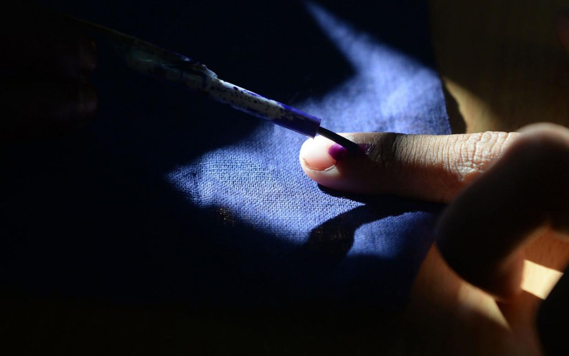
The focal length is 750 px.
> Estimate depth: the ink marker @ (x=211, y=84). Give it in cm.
Roughly 21.1 centimeters.
